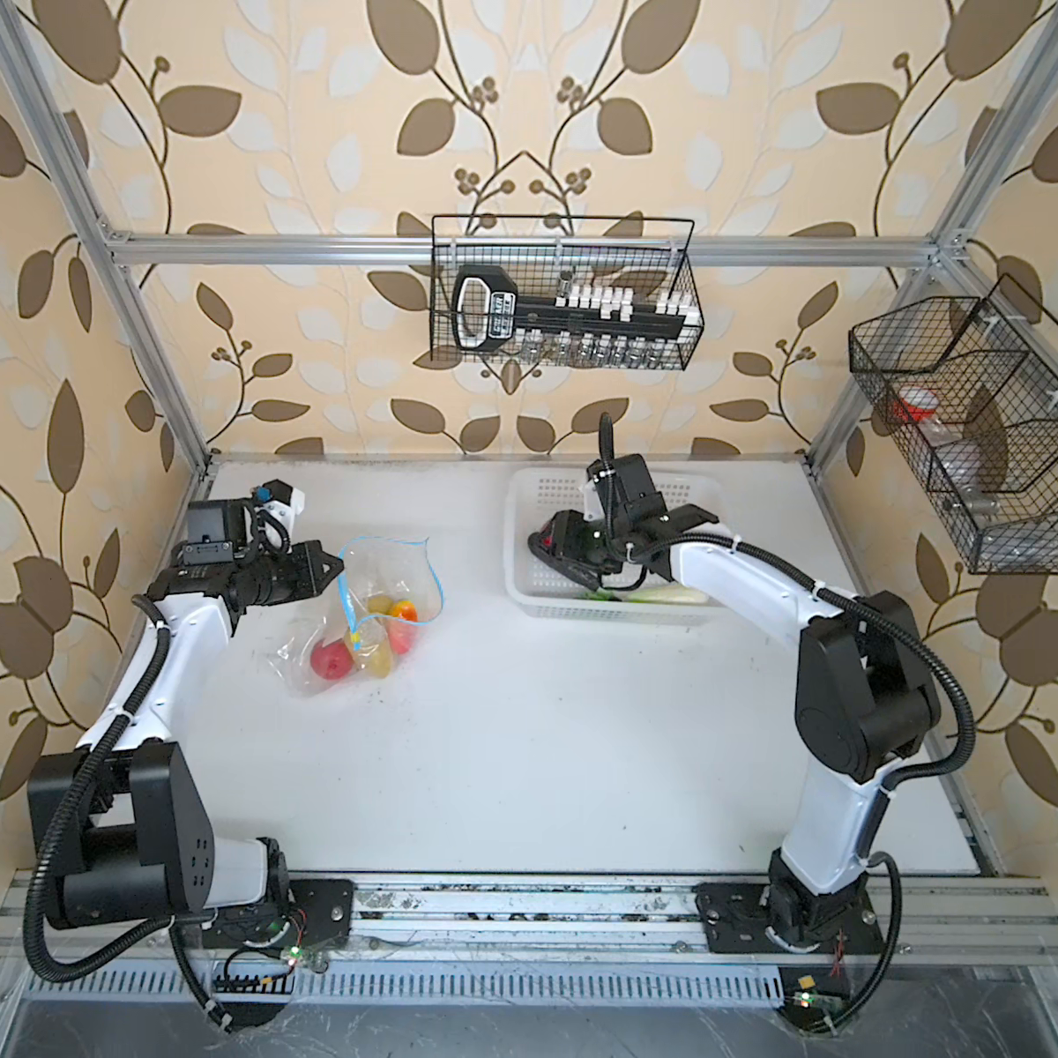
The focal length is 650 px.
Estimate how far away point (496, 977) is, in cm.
71.7
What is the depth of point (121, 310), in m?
0.991
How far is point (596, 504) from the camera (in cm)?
76.3
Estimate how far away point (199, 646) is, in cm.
55.4
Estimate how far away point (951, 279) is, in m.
0.909
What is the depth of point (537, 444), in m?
1.241
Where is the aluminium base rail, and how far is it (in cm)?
(402, 938), 73.9 cm
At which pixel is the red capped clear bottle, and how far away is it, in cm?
(916, 405), 82.1 cm
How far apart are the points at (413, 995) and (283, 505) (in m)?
0.565
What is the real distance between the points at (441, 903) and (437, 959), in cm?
5.8
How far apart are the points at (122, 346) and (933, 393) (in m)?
1.197
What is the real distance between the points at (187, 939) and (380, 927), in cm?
21.6
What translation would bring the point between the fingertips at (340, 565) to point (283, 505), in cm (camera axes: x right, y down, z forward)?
-5.3, -7.7, -7.8
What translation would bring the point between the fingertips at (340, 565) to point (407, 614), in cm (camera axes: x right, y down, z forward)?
8.1, 7.7, 8.3
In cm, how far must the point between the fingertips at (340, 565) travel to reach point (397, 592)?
15.4
